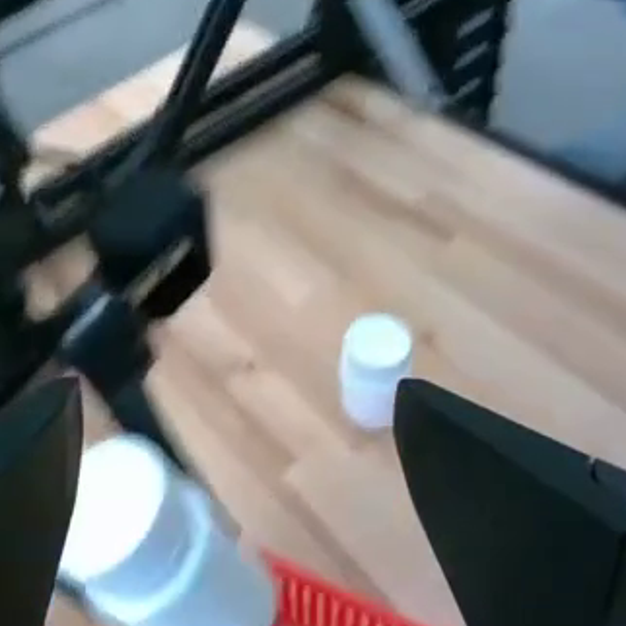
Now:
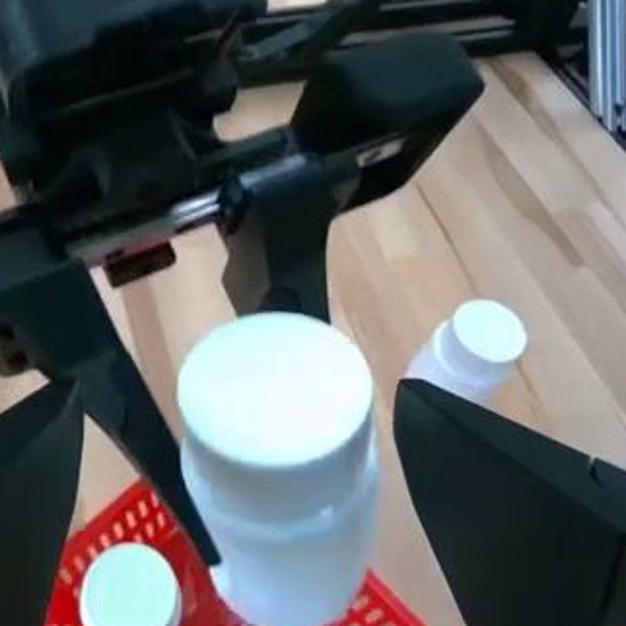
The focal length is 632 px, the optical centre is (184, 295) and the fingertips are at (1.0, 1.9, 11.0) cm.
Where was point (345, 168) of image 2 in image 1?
[127, 302]
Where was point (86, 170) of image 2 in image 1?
out of view
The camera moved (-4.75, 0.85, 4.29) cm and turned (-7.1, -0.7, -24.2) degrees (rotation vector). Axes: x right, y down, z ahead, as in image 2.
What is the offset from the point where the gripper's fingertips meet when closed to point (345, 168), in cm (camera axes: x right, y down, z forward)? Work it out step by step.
Match in image 1: (127, 302)
Lens distortion: small
With the camera's turn undone = (127, 302) rotated by (7.1, 0.7, 24.2) degrees = (153, 203)
Disparity in x = 153 - 345 = -192 px
Pixels from centre = 153 - 184 = -31 px
Depth = (focal length × move right - pixels from centre × move ahead) / disparity = (632 × (-4.75) - (-31) × 4.29) / (-192) = (-3002 - (-132.99)) / (-192) = -2869.01 / (-192) = 14.9 cm
Right of the camera = (x - centre x) × depth / focal length = (345 - 184) × 14.9 / 632 = 3.8 cm
Down from the camera = (y - centre y) × depth / focal length = (168 - 295) × 14.9 / 632 = -3.0 cm
Offset = (right, down, depth) - fingertips = (3.8, -3.0, 14.9) - (1.0, 1.9, 11.0) = (2.8, -4.9, 3.9) cm
Between the fingers? no
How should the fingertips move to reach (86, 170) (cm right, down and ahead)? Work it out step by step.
Match in image 1: out of view, so can't triangulate
Estimated depth ≈ 14.4 cm
Right of the camera = (x - centre x) × depth / focal length = (86 - 184) × 14.4 / 632 = -2.2 cm
Down from the camera = (y - centre y) × depth / focal length = (170 - 295) × 14.4 / 632 = -2.8 cm
Offset = (right, down, depth) - fingertips = (-2.2, -2.8, 14.4) - (1.0, 1.9, 11.0) = (-3.2, -4.7, 3.4) cm
Between the fingers? no
